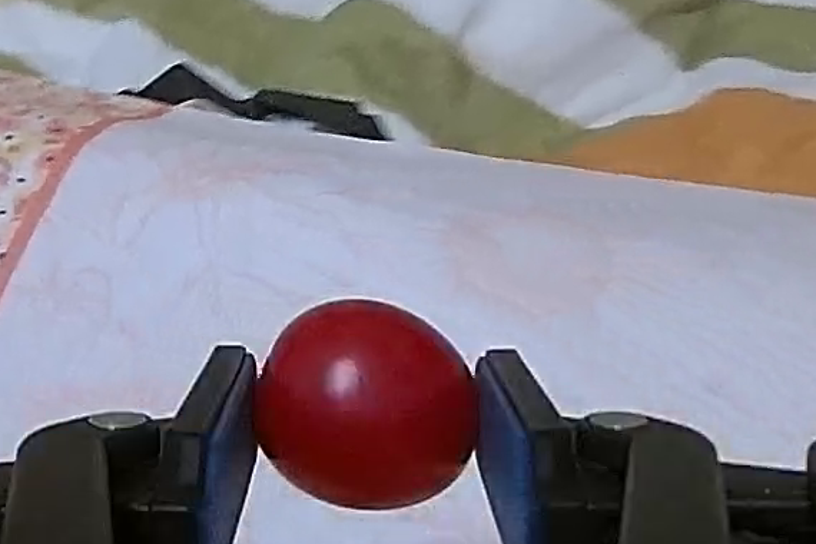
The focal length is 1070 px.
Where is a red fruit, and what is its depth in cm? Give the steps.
Location: (362, 400)
Endpoints: (365, 299), (365, 508)
Size in the image = 508 - 299 = 209 px
Physical size ≈ 2.7 cm
Distance from the camera = focal length * physical size / size in the image = 1070 * 2.7 / 209 = 13.8 cm
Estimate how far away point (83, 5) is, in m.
0.649
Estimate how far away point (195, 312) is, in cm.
29.6
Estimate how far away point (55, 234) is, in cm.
31.6
